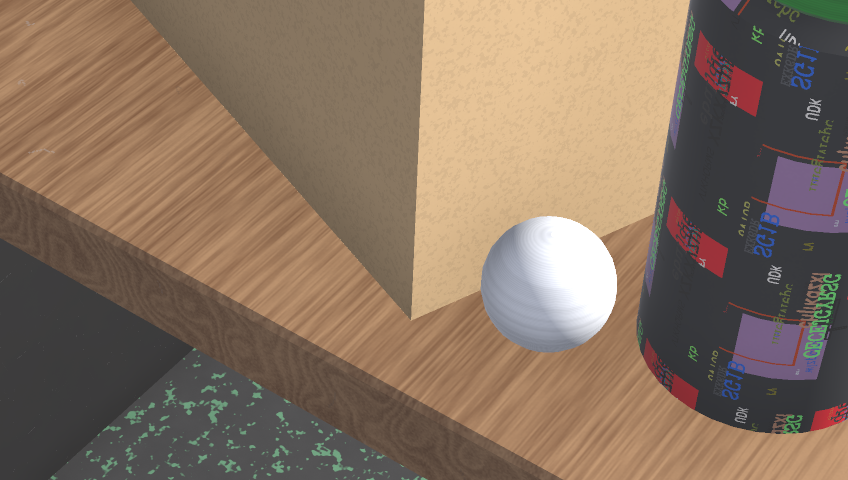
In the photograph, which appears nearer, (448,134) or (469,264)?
(448,134)

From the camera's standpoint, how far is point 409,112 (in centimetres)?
46.3

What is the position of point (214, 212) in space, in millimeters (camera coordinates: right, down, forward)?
(-63, -8, 541)

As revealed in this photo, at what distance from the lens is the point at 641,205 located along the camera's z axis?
0.54 m

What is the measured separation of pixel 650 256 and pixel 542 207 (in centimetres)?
4.5

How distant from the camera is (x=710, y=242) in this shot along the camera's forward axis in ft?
1.46

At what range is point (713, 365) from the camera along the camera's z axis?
0.47 m

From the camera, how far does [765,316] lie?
44.8 centimetres

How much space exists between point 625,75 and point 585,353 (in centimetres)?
7.9

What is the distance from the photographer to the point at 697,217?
44.4 cm

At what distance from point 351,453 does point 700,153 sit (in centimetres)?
107.3

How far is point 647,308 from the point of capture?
485 millimetres

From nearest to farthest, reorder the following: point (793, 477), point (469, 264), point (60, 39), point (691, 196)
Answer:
point (691, 196) < point (793, 477) < point (469, 264) < point (60, 39)

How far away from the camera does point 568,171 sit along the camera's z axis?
510 millimetres

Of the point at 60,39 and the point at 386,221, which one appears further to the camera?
the point at 60,39

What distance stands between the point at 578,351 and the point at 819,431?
0.07 metres

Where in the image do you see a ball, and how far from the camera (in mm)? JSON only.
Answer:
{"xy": [548, 284], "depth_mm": 478}

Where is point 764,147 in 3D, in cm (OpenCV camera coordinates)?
(7.9, -2.2, 41.5)
